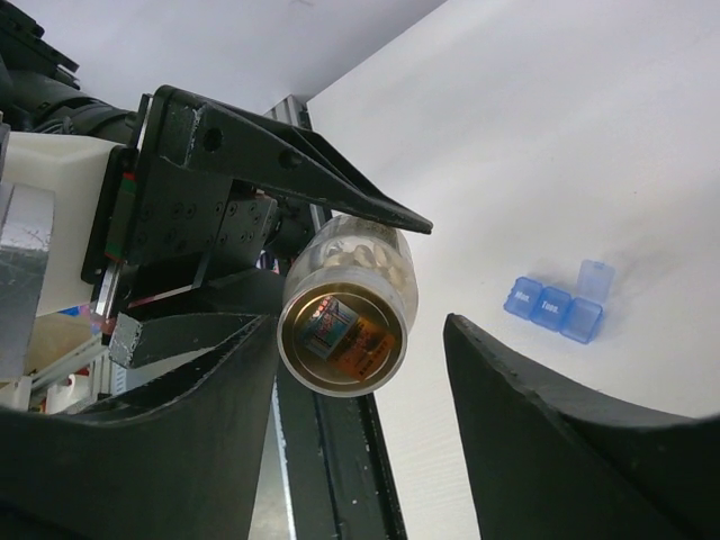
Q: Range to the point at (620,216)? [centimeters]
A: 43.9
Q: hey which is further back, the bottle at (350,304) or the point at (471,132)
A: point at (471,132)
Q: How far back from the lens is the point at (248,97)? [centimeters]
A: 80.4
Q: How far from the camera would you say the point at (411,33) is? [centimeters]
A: 70.1
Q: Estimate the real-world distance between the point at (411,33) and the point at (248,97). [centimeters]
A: 31.1
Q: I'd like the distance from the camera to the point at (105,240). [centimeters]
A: 15.4
